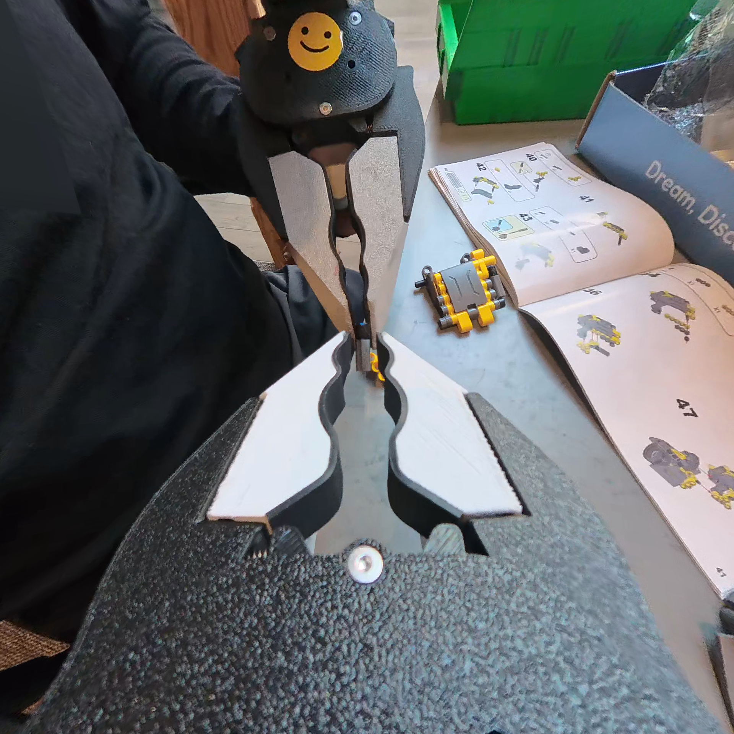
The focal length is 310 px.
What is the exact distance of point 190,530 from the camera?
2.37 inches

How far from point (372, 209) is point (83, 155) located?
0.17 m

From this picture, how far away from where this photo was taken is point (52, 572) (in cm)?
18.8

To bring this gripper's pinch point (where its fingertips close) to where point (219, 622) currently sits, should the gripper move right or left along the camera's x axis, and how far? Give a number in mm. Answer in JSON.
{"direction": "left", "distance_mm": 21}

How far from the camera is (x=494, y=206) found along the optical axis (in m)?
0.28

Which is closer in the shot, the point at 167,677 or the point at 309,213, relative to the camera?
the point at 167,677

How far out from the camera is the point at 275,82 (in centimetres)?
14.4

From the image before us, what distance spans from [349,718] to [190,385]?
0.667 feet

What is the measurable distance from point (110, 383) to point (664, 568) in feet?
1.00

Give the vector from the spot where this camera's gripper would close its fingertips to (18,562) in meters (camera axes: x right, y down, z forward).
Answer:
(-0.193, 0.123, 0.018)

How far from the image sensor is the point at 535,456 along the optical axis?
7.6 cm

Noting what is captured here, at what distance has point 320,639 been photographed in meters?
0.04

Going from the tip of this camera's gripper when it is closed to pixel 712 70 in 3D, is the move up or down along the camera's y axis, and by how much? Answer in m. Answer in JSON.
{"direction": "up", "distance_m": 0.194}

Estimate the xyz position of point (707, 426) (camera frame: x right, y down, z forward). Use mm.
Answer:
(198, 35, 179)

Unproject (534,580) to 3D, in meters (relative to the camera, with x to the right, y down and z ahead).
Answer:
(0.027, 0.035, 0.050)

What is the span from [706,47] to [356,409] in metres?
0.35

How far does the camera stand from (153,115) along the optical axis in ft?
0.91

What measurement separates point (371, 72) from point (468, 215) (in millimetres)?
158

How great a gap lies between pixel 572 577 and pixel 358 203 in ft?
0.51

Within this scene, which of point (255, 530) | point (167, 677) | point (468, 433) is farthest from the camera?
point (468, 433)

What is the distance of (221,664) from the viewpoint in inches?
1.62

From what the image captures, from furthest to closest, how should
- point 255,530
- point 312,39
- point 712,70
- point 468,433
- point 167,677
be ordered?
1. point 712,70
2. point 312,39
3. point 468,433
4. point 255,530
5. point 167,677

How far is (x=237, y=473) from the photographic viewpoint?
0.234 ft

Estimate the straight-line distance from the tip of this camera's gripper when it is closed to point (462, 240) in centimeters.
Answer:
17.2

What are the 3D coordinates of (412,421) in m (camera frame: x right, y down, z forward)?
(0.013, 0.015, 0.086)

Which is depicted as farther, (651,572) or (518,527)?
(651,572)

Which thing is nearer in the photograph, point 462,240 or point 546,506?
point 546,506
